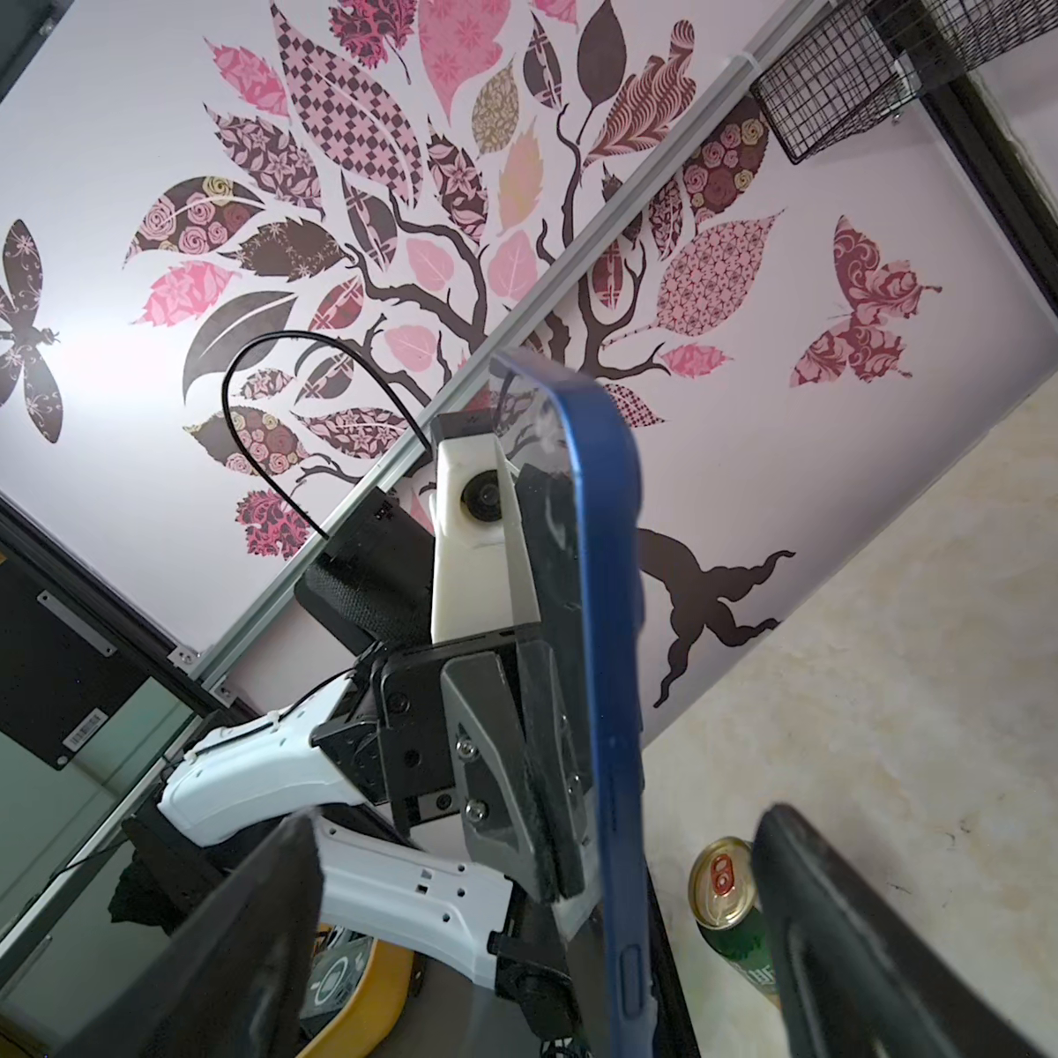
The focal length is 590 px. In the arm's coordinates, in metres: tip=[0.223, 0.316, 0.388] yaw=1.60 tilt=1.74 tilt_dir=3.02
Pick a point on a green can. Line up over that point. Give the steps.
Green can: pixel (722, 875)
Going straight down, the gripper lands at: (608, 920)
Offset right in the image ≈ -0.062 m, ignoring height (the point only appears right of the landing spot because of the viewpoint)
Offset up in the image ≈ 0.235 m
Image right, in the arm's axes = (cos(yaw), sin(yaw)) = (cos(1.60), sin(1.60)) = (-0.029, 1.000)
Image up, in the arm's axes = (-sin(yaw), cos(yaw)) = (-1.000, -0.029)
Move = offset right · image right + offset up · image up = -0.062 · (-0.029, 1.000) + 0.235 · (-1.000, -0.029) = (-0.233, -0.069) m
Goal = tip + move = (0.223, 0.316) + (-0.233, -0.069) = (-0.010, 0.247) m
Length of the move = √((-0.233)² + (-0.069)²) = 0.243 m
Lined up before moving (within 0.02 m)? 0.243 ≥ 0.02, so no
